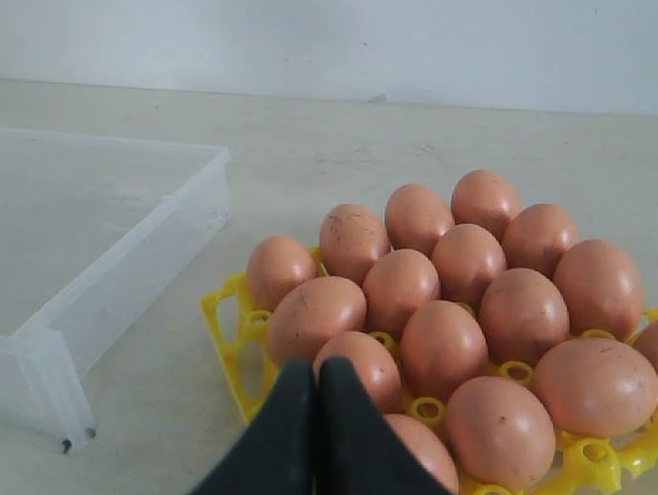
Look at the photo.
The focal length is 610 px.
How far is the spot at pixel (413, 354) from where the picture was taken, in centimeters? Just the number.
28.6
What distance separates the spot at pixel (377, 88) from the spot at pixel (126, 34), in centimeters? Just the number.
33.1
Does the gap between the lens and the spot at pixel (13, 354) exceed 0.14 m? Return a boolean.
true
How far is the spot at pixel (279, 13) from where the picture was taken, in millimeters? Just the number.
693
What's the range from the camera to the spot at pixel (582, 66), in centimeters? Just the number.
62.4
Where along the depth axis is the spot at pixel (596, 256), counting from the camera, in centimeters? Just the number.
32.4
